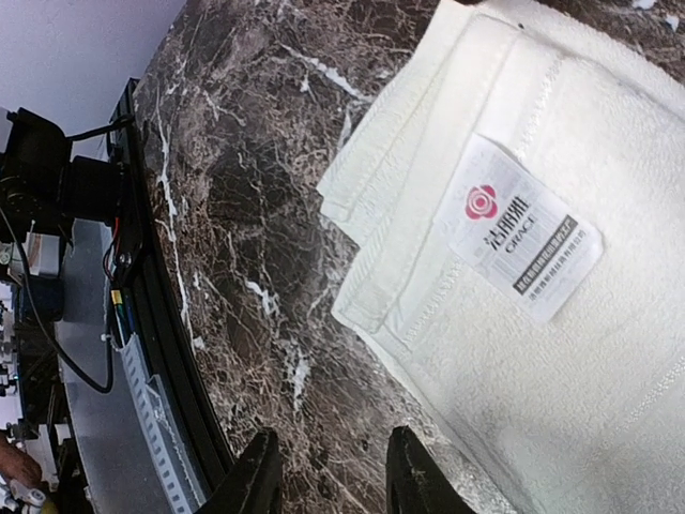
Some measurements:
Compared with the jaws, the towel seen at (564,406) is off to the right.
